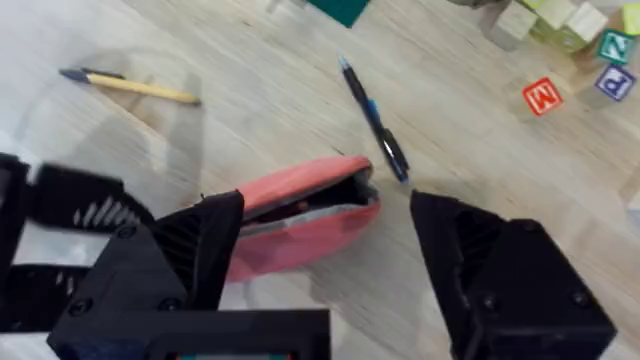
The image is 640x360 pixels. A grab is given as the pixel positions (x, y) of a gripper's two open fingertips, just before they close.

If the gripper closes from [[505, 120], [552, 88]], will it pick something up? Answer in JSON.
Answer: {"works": true}

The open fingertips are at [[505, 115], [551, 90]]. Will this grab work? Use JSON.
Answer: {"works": true}

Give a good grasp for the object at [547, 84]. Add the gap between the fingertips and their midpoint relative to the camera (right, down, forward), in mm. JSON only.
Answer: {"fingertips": [[519, 83], [540, 121]], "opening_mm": 43, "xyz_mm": [205, -73, 365]}

